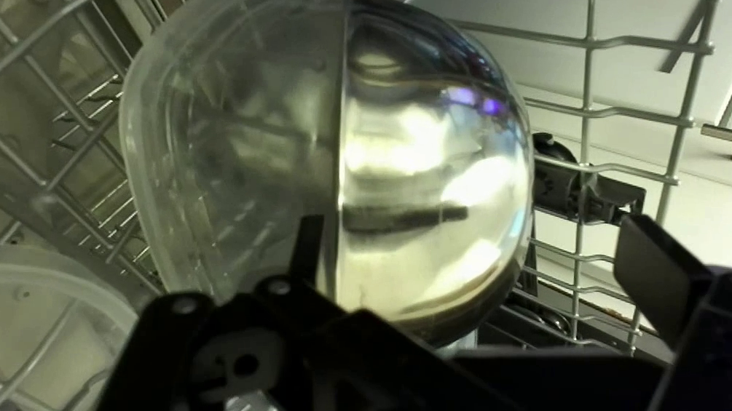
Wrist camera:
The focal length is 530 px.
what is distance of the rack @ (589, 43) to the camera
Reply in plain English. The range from the camera to the rack @ (589, 43) is 23.9 cm.
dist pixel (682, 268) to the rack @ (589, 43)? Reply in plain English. The distance of pixel (682, 268) from the rack @ (589, 43) is about 14.6 cm.
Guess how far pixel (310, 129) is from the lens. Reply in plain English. Measured from the camera, pixel (310, 129) is 16.8 cm away.
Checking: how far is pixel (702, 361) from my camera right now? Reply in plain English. Looking through the camera, pixel (702, 361) is about 8.5 cm away.
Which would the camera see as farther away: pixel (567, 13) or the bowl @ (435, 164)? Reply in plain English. Between pixel (567, 13) and the bowl @ (435, 164), the greater distance from the camera belongs to pixel (567, 13).
